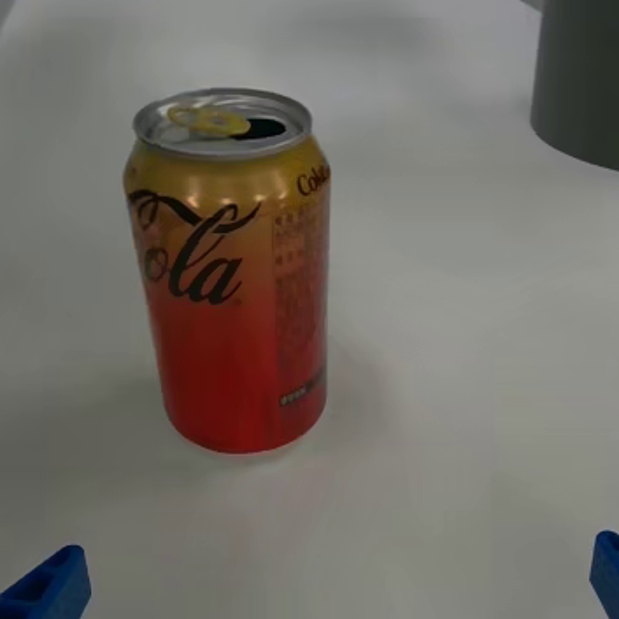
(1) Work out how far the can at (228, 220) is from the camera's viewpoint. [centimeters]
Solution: Maybe 19.6 cm.
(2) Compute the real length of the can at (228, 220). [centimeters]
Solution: around 12.6 cm
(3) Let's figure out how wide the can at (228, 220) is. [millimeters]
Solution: My estimate is 60 mm.
